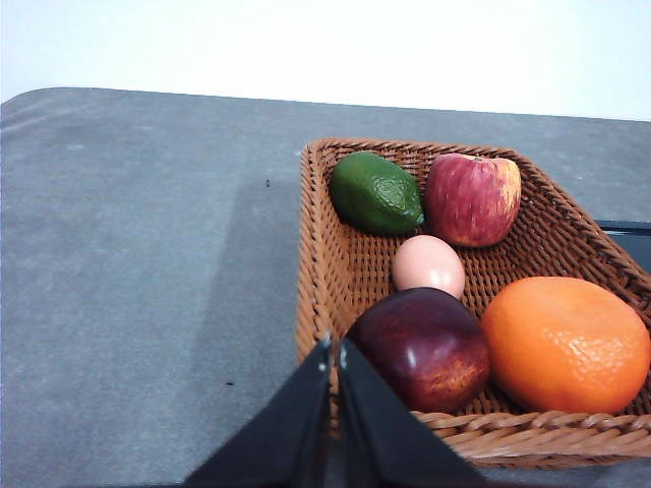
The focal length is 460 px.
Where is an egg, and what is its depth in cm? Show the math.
Location: (427, 264)
Opposite edges: (393, 259), (464, 271)
Apparent size = √((464 - 393)² + (271 - 259)²) = 72 px
Physical size ≈ 4.5 cm
Depth = focal length × physical size / apparent size = 460 × 4.5 / 72 = 28.8 cm
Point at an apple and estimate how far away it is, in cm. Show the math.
Location: (473, 199)
Opposite edges: (424, 196), (518, 206)
Apparent size = √((518 - 424)² + (206 - 196)²) = 95 px
Physical size ≈ 6.8 cm
Depth = focal length × physical size / apparent size = 460 × 6.8 / 95 = 32.9 cm
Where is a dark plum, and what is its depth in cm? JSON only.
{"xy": [426, 347], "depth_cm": 19.9}
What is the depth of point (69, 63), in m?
0.658
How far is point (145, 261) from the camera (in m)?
0.343
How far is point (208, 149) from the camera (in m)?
0.525
